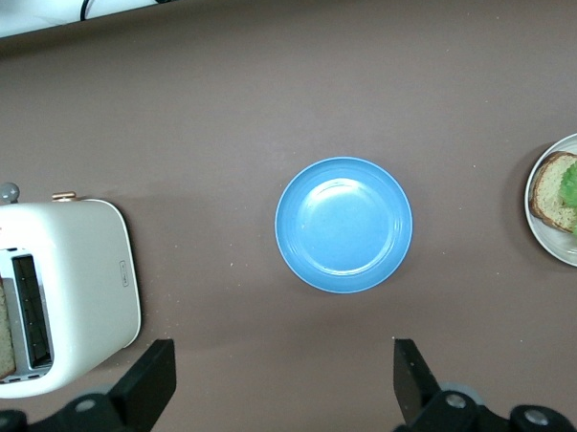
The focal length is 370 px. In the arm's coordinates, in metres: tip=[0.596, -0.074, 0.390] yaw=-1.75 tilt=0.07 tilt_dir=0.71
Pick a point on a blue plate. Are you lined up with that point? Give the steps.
Blue plate: at (343, 224)
Going straight down, the gripper lands at: (316, 236)
Gap right in the picture ≈ 0.041 m
Gap up in the picture ≈ 0.018 m
Picture right, in the arm's axes = (cos(yaw), sin(yaw)) = (cos(-1.75), sin(-1.75)) = (-0.178, -0.984)
Picture up, in the arm's axes = (-sin(yaw), cos(yaw)) = (0.984, -0.178)
Move = gap right · picture right + gap up · picture up = 0.041 · (-0.178, -0.984) + 0.018 · (0.984, -0.178) = (0.010, -0.044) m
Target = tip + move = (0.596, -0.074) + (0.010, -0.044) = (0.606, -0.118) m
Distance to move = √(0.010² + (-0.044)²) = 0.045 m
Lined up (within 0.02 m)? 0.045 ≥ 0.02, so no
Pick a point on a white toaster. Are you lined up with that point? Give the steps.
White toaster: at (81, 289)
Going straight down, the gripper lands at: (316, 236)
Gap right in the picture ≈ -0.275 m
Gap up in the picture ≈ -0.045 m
Picture right, in the arm's axes = (cos(yaw), sin(yaw)) = (cos(-1.75), sin(-1.75)) = (-0.178, -0.984)
Picture up, in the arm's axes = (-sin(yaw), cos(yaw)) = (0.984, -0.178)
Move = gap right · picture right + gap up · picture up = -0.275 · (-0.178, -0.984) + (-0.045) · (0.984, -0.178) = (0.005, 0.279) m
Target = tip + move = (0.596, -0.074) + (0.005, 0.279) = (0.601, 0.205) m
Distance to move = √(0.005² + 0.279²) = 0.279 m
Lined up (within 0.02 m)? 0.279 ≥ 0.02, so no
